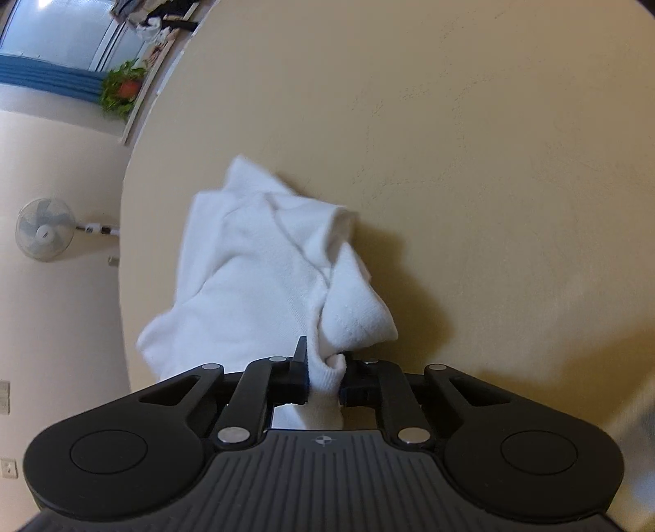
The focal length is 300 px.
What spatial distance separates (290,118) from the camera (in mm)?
295

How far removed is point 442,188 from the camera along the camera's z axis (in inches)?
6.78

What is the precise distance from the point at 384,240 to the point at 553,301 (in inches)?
4.42

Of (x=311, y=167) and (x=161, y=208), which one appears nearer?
(x=311, y=167)

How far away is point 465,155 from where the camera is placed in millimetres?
163

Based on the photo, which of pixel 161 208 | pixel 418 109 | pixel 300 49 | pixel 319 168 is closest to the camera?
pixel 418 109

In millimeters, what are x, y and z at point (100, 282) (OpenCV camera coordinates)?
(-1552, 53, 1711)

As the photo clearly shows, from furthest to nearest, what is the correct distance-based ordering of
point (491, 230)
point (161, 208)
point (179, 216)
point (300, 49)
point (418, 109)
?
point (161, 208) > point (179, 216) > point (300, 49) > point (418, 109) > point (491, 230)

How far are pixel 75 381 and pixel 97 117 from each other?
1.804 m

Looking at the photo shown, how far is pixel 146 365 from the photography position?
53.9 centimetres

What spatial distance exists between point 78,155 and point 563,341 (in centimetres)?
239.7

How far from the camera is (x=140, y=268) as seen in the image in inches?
25.64

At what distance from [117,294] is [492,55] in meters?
2.249

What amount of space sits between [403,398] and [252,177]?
20.4 cm

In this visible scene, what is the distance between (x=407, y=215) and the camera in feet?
0.615

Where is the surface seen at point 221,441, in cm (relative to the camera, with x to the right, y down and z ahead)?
(-2.2, 3.5, 5.5)

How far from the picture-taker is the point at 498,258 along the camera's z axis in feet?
0.475

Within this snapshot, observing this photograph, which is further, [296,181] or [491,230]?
[296,181]

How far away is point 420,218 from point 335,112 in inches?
5.46

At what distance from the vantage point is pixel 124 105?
1.641 m

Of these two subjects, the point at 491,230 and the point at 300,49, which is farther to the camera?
the point at 300,49

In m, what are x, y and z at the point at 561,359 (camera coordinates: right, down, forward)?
(0.117, 0.042, 0.114)

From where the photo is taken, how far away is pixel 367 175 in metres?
0.213
